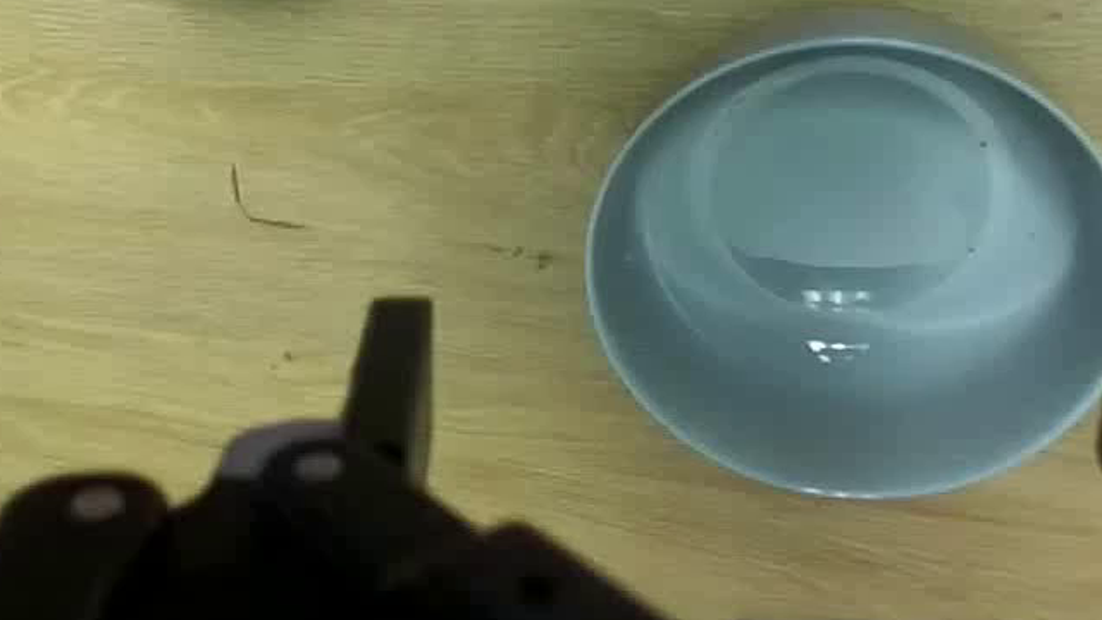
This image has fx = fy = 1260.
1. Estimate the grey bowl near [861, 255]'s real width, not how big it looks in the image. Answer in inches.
6.9 inches
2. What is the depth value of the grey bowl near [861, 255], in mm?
478 millimeters
